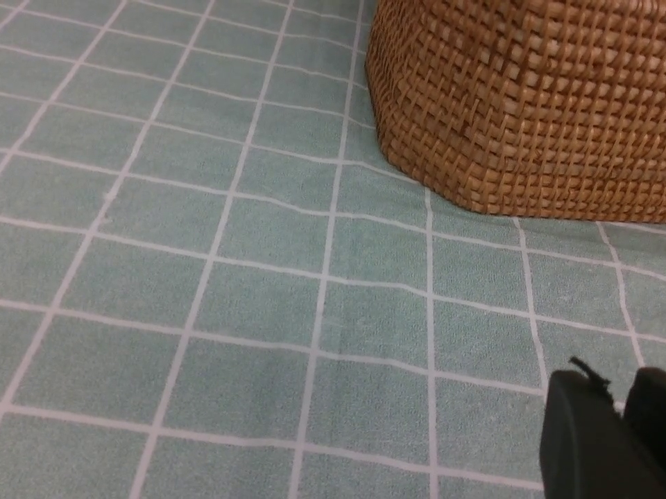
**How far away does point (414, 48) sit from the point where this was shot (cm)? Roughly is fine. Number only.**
30

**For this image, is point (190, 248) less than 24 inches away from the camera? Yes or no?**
Yes

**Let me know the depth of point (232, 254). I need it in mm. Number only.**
269

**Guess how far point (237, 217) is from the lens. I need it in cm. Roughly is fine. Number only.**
28

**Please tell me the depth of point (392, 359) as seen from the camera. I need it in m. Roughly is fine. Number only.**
0.24

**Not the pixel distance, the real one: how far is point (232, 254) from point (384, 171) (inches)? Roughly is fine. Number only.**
4

